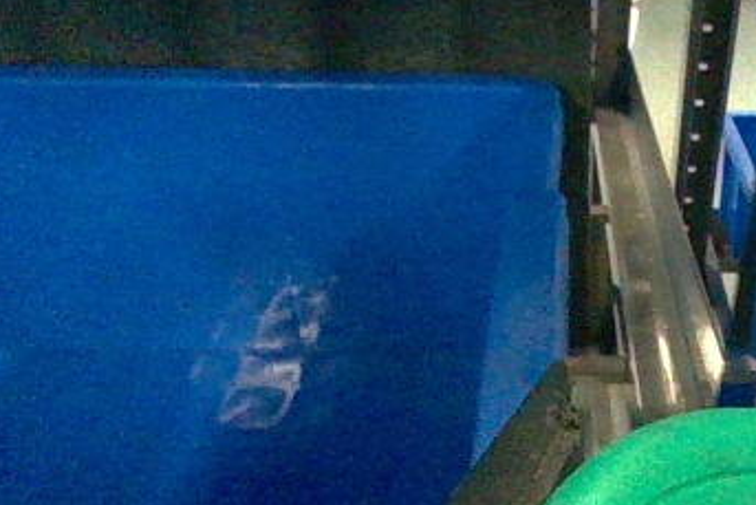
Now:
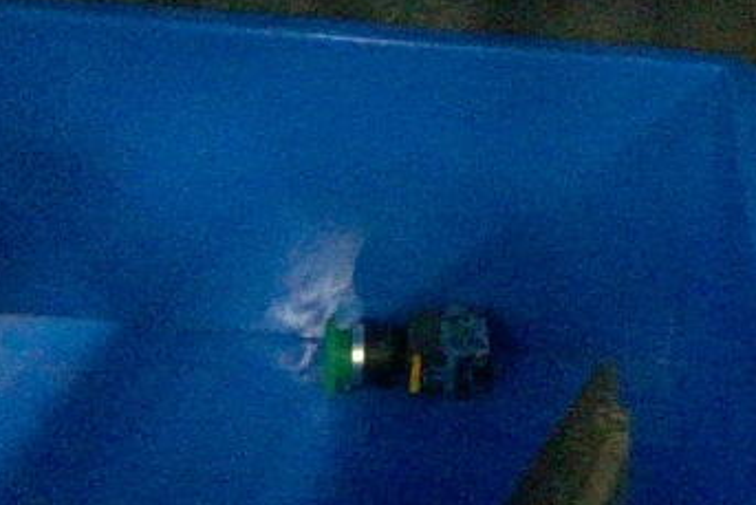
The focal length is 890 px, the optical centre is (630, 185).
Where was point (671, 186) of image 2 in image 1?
[493, 194]
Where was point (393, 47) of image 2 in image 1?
[233, 89]
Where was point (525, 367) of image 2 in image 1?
[387, 365]
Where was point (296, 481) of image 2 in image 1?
[172, 478]
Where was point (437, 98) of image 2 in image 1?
[278, 130]
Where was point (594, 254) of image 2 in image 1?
[436, 260]
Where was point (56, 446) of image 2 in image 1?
out of view
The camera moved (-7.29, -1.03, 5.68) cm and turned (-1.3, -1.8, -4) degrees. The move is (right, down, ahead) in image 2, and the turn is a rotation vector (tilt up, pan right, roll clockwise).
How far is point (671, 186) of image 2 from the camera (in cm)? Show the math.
Match in image 1: (493, 194)
Lens distortion: small
Corrected for the turn = (493, 194) rotated by (1.3, 1.8, 4) degrees = (522, 165)
Shift in x = 522 - 671 = -149 px
Pixels from centre = 522 - 630 = -108 px
Depth = (focal length × move right - pixels from centre × move ahead) / shift = (890 × (-7.29) - (-108) × 5.68) / (-149) = (-6488.1 - (-613.44)) / (-149) = -5874.66 / (-149) = 39.4 cm
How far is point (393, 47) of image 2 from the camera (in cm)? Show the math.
Match in image 1: (233, 89)
Lens distortion: small
Corrected for the turn = (233, 89) rotated by (1.3, 1.8, 4) degrees = (273, 44)
Shift in x = 273 - 393 = -120 px
Pixels from centre = 273 - 630 = -357 px
Depth = (focal length × move right - pixels from centre × move ahead) / shift = (890 × (-7.29) - (-357) × 5.68) / (-120) = (-6488.1 - (-2027.76)) / (-120) = -4460.34 / (-120) = 37.2 cm
